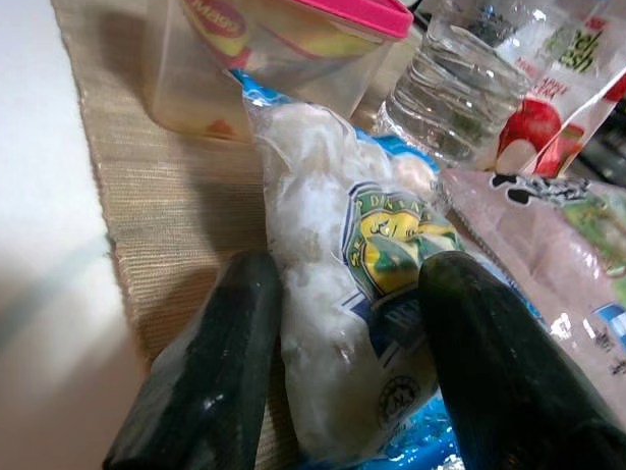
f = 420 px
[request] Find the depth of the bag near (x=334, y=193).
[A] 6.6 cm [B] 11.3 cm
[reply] [B] 11.3 cm
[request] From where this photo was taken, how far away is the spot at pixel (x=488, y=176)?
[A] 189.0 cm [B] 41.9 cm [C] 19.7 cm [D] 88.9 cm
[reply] [C] 19.7 cm
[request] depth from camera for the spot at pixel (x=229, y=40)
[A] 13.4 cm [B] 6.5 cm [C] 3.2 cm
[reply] [A] 13.4 cm
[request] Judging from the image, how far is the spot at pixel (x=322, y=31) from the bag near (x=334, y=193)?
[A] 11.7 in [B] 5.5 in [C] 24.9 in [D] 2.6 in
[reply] [D] 2.6 in
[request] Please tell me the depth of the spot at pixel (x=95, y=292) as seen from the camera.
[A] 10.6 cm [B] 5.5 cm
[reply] [A] 10.6 cm
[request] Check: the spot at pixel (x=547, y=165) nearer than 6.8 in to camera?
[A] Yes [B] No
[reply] [B] No
